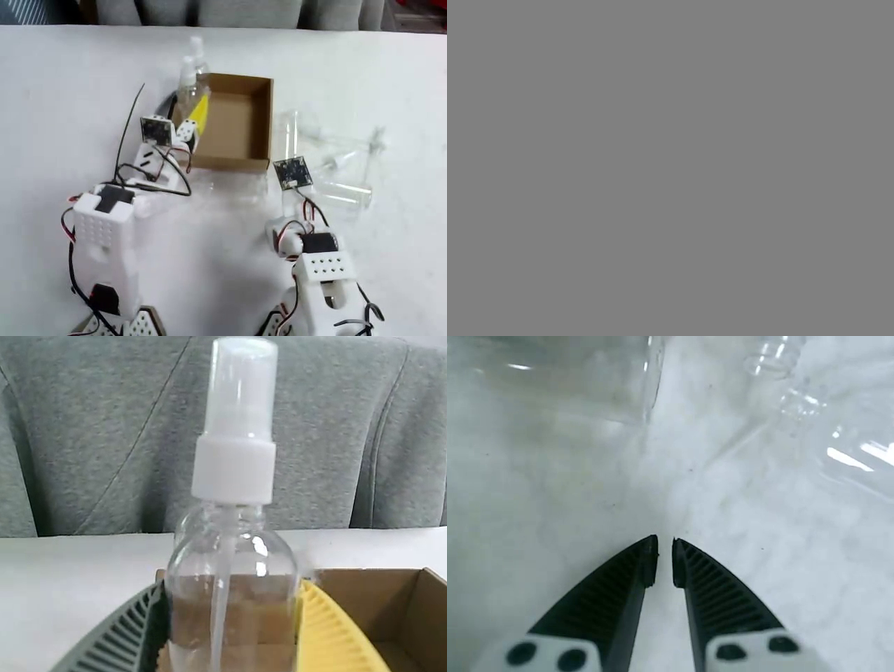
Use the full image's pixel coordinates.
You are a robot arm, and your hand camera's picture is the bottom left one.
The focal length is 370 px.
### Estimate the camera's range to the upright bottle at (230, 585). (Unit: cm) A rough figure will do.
About 10 cm.

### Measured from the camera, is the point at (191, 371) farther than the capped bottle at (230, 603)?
Yes.

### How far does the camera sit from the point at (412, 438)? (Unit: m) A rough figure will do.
About 0.41 m.

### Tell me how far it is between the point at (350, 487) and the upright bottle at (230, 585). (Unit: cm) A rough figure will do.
About 35 cm.

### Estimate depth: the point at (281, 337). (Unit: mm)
About 350 mm.

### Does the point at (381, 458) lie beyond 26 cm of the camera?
Yes.

